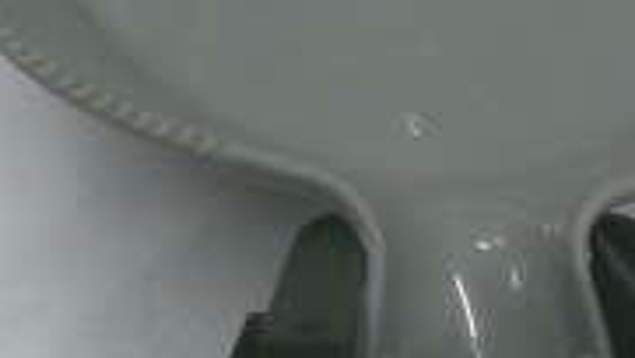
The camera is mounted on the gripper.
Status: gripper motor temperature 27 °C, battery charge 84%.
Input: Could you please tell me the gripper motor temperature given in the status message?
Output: The gripper motor temperature is 27 °C.
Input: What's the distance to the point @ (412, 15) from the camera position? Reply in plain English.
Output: Maybe 0.134 metres.
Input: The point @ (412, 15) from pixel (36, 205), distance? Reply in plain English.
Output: That's roughly 0.078 metres.
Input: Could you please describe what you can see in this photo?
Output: A glossy, pale grey-green object with a wide, shallow surface and a narrower part like a handle fills much of the view. Part of its raised rim has a ridged pattern, and dark gripper fingers sit on either side of the narrow part. The background at the left is a plain, light grey surface.
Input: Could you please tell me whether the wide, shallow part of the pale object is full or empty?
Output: It looks empty.
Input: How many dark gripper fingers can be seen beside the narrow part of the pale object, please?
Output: Two dark gripper fingers can be seen, one on each side.
